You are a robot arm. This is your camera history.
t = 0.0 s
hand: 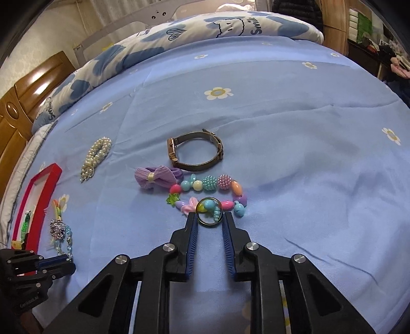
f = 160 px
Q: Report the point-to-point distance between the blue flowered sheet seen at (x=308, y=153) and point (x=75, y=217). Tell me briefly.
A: Somewhere around 30.9 centimetres.
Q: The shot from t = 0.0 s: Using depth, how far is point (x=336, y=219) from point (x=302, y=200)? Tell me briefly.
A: Just about 3.8 centimetres.
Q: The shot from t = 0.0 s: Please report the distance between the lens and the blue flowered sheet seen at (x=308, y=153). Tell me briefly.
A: Around 14.4 centimetres.
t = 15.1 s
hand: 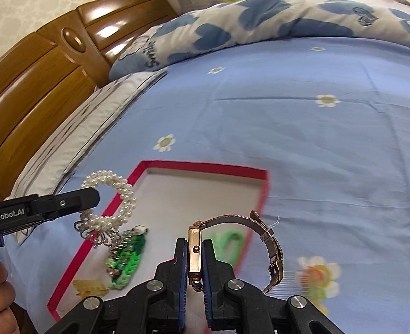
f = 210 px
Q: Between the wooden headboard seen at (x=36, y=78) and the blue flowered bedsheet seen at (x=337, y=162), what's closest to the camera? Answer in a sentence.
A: The blue flowered bedsheet sits closer.
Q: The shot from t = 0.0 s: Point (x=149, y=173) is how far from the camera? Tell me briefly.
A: 14.8 centimetres or so.
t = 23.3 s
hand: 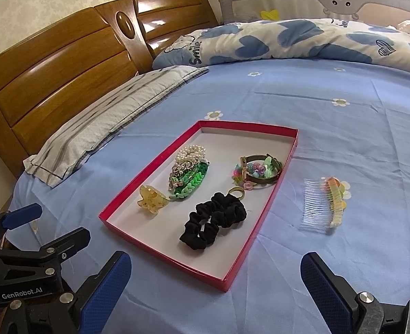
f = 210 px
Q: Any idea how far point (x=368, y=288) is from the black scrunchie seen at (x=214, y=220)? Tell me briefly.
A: Estimated: 18.9 centimetres.
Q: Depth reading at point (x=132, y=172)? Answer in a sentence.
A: It's roughly 40.8 centimetres from the lens.
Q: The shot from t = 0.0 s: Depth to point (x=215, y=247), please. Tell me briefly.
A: Estimated at 11.4 centimetres.
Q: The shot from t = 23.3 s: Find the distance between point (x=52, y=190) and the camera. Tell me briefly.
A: Somewhere near 45.1 centimetres.
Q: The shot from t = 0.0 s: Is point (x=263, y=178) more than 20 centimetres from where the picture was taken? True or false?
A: false
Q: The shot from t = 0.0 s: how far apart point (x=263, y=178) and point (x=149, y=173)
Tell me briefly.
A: Roughly 11.0 centimetres in a straight line.
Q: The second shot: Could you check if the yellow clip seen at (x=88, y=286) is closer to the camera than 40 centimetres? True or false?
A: true
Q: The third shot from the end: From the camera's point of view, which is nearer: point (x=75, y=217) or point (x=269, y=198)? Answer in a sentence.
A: Point (x=269, y=198) is the nearer one.
